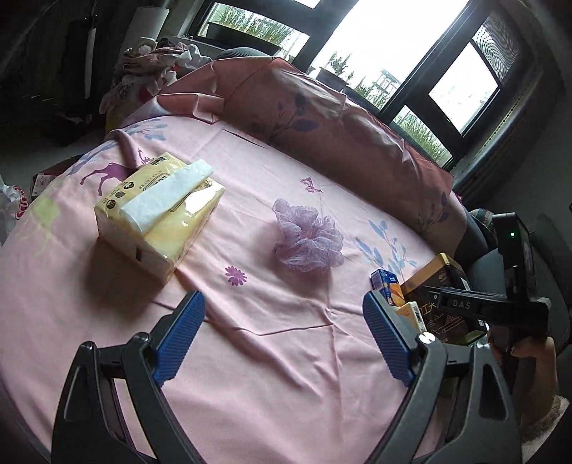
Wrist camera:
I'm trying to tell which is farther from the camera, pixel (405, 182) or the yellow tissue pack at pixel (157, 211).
Pixel (405, 182) is more distant.
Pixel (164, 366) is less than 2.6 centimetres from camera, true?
no
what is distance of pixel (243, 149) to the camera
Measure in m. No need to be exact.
Close to 0.41 metres.
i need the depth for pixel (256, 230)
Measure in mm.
Pixel (256, 230) sits about 290 millimetres away.
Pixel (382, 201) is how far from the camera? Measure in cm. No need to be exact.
About 61 centimetres.
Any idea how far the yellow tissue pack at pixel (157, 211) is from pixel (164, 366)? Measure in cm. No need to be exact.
About 12 centimetres apart.
